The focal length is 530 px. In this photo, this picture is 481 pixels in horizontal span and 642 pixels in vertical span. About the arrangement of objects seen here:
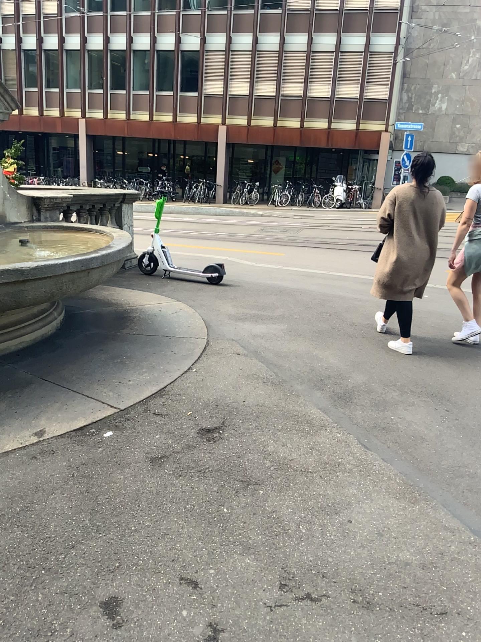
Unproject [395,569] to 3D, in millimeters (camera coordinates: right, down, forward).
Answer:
(603, 985, 2062)

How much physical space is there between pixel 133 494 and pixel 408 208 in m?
3.15

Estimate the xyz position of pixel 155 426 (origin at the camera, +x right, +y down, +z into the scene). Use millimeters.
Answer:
(-483, 644, 3064)

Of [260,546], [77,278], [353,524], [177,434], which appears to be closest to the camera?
[260,546]

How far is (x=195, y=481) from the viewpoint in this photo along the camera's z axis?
2.56m

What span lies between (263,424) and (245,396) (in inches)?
15.5

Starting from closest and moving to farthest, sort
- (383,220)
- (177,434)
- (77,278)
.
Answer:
(177,434)
(77,278)
(383,220)

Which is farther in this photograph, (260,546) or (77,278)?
(77,278)

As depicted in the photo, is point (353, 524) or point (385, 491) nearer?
point (353, 524)

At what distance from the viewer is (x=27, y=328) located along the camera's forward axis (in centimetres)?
415

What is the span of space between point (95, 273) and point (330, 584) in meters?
2.77

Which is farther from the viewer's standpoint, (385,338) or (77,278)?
(385,338)

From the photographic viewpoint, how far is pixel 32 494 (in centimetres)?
237

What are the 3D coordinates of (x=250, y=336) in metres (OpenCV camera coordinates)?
(0.10, 0.19, 4.72)

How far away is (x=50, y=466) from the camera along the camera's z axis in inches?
102

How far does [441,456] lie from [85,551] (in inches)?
74.6

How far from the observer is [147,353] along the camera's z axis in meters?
4.13

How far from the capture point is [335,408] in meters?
3.45

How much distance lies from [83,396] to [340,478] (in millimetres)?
1674

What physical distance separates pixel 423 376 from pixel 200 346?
1.76m

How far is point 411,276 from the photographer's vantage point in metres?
4.43

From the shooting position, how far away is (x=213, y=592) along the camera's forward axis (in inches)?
74.6

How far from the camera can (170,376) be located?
3744 millimetres
